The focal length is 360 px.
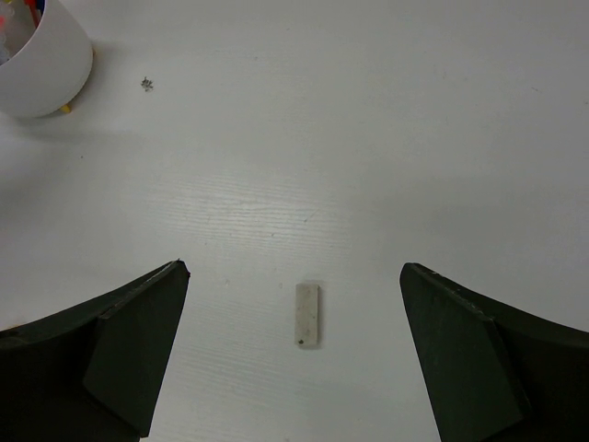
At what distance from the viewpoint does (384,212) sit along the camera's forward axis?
34.7 cm

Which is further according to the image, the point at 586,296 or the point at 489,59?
the point at 489,59

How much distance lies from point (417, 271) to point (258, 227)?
0.25 m

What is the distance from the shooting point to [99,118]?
44.2 centimetres

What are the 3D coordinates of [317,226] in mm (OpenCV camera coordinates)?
(25, 7, 355)

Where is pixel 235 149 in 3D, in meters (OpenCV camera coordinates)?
(-0.061, -0.076, 0.396)

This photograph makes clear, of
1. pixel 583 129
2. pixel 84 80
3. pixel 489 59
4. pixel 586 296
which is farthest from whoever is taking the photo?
pixel 84 80

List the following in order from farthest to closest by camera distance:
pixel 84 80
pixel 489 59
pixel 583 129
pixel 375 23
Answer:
pixel 84 80
pixel 375 23
pixel 489 59
pixel 583 129

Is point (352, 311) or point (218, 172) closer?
point (352, 311)

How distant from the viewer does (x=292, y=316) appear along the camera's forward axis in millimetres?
334

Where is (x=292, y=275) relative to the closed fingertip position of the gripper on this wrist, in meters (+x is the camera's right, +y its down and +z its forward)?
(0.001, 0.033, 0.196)

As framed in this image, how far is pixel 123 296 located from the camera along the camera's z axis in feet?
0.34

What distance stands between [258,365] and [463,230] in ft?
0.73

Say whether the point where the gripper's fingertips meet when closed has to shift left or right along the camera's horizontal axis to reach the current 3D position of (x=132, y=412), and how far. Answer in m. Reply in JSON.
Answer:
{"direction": "left", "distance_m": 0.046}

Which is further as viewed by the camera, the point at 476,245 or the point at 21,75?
the point at 21,75

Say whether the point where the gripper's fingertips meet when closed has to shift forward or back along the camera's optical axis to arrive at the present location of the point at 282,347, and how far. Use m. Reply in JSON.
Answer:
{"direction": "forward", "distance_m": 0.178}

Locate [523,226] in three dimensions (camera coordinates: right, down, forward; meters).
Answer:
(0.208, 0.007, 0.321)

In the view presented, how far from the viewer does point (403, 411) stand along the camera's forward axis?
29.5 centimetres

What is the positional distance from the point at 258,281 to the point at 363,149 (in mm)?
169

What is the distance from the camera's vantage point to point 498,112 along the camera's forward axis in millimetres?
357

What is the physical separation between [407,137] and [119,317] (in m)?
0.33

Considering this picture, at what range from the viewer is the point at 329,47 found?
0.41 metres

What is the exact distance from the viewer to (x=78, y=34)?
0.42 metres

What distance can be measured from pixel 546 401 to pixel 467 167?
321 mm

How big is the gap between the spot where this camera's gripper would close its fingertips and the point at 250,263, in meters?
0.21

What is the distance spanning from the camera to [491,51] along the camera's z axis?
1.240 ft

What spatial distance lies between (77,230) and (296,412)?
30.1 centimetres
